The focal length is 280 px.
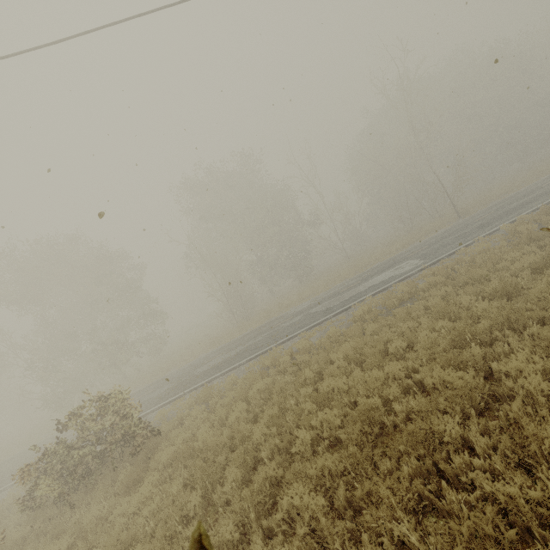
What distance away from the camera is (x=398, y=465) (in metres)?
4.48

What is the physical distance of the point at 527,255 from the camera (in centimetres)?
859

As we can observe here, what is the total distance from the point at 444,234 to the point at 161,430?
20.1 meters

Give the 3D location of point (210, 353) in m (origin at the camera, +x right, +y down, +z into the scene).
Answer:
(-4.78, 5.79, 20.25)

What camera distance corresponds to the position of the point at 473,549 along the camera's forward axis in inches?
114

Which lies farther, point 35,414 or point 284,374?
point 35,414

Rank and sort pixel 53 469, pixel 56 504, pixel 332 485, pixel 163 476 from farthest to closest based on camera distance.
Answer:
pixel 56 504 > pixel 53 469 > pixel 163 476 > pixel 332 485

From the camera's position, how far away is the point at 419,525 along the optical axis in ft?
12.0

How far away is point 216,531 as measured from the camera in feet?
15.4

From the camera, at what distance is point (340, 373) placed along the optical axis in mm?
7734

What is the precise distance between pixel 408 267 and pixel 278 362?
30.5 ft

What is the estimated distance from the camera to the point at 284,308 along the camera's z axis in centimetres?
2433

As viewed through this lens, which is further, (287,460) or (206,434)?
(206,434)

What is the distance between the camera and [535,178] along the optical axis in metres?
24.1

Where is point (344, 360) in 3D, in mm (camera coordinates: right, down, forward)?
(2203, 2723, 8758)

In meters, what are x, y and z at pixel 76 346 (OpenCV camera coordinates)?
(-17.30, 6.27, 24.02)

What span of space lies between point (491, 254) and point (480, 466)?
8.55 meters

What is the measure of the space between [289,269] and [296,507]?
93.2ft

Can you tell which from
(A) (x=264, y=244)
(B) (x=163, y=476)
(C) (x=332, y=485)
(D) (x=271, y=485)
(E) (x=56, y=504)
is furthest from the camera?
(A) (x=264, y=244)

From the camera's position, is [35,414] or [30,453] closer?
[30,453]

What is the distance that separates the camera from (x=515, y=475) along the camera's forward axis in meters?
3.28
